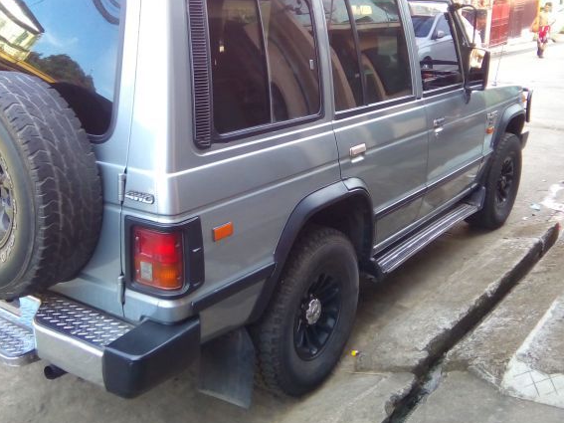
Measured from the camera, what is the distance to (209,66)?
2282 mm

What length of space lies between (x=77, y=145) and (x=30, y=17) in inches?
29.7

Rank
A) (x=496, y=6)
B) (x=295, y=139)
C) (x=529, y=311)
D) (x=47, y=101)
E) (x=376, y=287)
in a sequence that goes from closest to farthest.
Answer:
1. (x=47, y=101)
2. (x=295, y=139)
3. (x=529, y=311)
4. (x=376, y=287)
5. (x=496, y=6)

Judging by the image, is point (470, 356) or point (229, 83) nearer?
point (229, 83)

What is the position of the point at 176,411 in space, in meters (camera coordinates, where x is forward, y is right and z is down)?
(3.10, -0.53, 1.00)

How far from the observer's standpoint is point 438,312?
373cm

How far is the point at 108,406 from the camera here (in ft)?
10.2

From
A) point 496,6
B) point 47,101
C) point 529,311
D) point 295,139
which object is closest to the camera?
point 47,101

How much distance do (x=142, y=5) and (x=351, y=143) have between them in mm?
1289

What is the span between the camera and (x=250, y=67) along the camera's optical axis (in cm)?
250

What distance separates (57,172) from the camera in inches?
82.3

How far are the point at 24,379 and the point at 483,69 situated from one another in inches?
144

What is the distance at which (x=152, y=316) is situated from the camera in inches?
89.7

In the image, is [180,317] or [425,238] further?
[425,238]

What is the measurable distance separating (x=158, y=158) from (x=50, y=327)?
2.61ft

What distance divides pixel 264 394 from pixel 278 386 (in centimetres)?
33

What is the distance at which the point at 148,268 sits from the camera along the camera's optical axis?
7.35 feet

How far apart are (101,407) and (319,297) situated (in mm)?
1227

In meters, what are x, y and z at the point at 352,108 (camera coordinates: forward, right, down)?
(3.11, 0.36, -0.52)

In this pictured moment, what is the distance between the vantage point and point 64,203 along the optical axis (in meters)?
2.12

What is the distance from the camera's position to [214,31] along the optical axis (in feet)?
7.63

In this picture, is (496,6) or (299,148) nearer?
(299,148)

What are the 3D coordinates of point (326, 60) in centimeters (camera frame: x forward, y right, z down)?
(291, 21, -72)
